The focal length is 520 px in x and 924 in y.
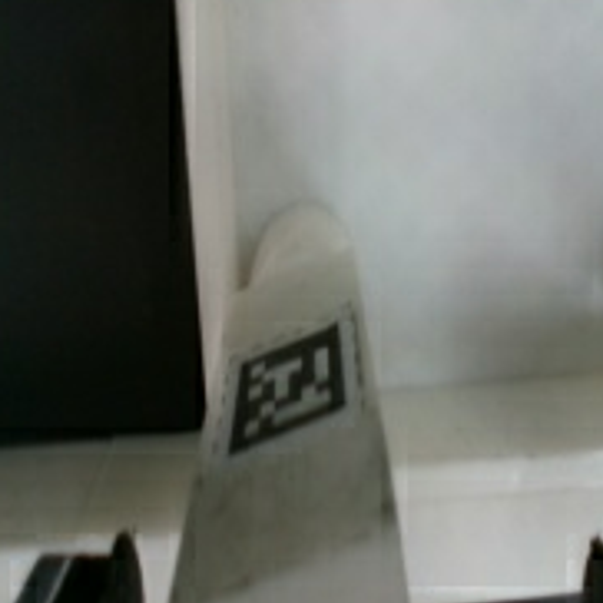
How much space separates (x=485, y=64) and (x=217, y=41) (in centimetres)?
7.2

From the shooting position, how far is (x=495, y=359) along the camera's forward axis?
0.526 ft

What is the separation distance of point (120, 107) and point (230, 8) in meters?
0.034

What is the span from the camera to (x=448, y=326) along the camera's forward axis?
0.520 ft

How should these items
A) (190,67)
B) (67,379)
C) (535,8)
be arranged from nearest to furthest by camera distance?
(190,67)
(535,8)
(67,379)

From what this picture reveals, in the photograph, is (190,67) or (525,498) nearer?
(190,67)

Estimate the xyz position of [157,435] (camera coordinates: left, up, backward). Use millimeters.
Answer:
(45, -24, -168)

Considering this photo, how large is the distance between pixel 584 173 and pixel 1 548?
0.564ft

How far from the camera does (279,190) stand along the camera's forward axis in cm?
15.1

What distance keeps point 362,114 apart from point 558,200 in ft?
0.195

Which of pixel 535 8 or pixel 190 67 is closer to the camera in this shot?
pixel 190 67

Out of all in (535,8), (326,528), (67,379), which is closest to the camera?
(326,528)

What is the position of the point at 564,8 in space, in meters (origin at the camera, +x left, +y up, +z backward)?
(-0.071, 0.045, -0.139)

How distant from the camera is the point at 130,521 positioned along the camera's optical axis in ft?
0.481

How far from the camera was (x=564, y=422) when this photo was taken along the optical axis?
0.146 m

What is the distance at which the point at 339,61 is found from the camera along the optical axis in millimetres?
143

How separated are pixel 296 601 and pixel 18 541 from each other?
105mm

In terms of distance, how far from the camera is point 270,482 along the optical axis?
8.5 centimetres

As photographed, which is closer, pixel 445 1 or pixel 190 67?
pixel 190 67

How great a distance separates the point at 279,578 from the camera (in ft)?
0.239

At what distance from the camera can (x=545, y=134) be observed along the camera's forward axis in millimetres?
146

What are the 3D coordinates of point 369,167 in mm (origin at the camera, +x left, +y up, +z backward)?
(-19, 22, -149)
